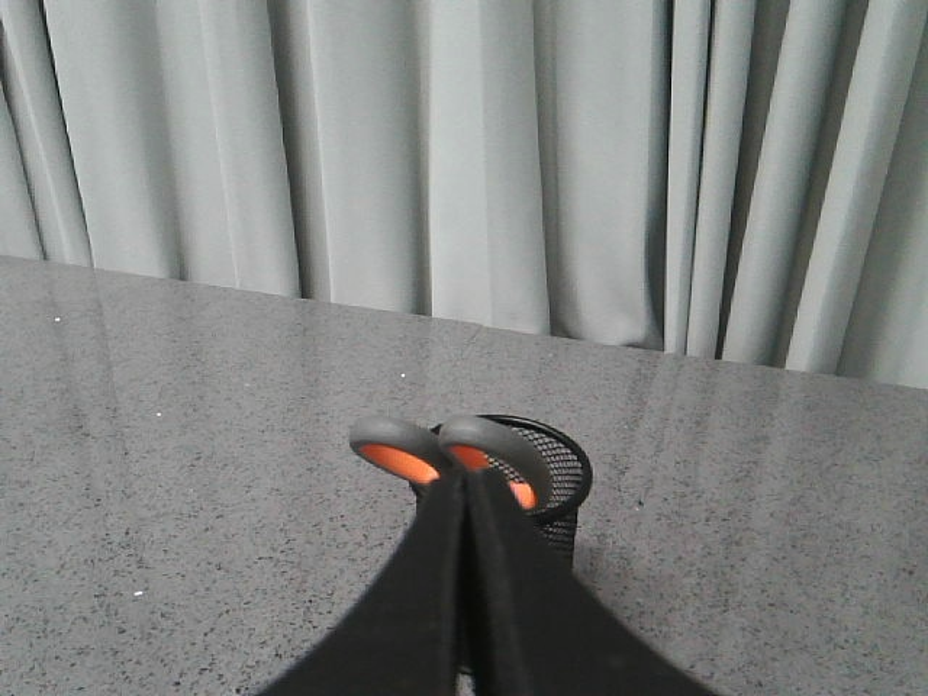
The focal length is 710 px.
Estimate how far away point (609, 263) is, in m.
0.73
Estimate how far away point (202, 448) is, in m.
0.52
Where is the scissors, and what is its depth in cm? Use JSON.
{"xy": [474, 442], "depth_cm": 24.2}
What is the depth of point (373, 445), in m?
0.27
